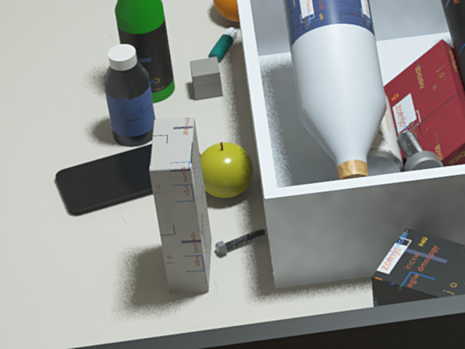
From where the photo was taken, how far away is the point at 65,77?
7.425ft

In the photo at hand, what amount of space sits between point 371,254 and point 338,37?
21.9cm

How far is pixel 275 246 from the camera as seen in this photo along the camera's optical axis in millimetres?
1922

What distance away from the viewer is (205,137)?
2.153m

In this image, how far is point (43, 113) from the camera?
7.266 feet

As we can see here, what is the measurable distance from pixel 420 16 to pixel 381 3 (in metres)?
0.049

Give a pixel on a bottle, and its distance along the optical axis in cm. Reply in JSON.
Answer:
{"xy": [128, 97], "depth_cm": 210.9}

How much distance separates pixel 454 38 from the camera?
2.066 m

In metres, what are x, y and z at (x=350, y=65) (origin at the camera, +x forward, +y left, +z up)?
(1.936, -0.117, 0.108)

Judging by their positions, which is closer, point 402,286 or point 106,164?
point 402,286

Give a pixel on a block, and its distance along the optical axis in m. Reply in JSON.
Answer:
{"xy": [206, 78], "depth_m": 2.187}

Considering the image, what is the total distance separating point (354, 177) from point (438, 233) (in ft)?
0.332

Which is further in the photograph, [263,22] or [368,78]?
[263,22]

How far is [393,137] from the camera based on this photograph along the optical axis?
6.578 feet

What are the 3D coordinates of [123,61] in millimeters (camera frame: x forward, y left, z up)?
(2089, 117, 121)

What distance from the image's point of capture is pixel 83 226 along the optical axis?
2059mm

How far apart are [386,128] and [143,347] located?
54.2cm

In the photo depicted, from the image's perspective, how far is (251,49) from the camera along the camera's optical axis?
81.40 inches

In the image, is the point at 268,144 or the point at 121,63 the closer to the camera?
the point at 268,144
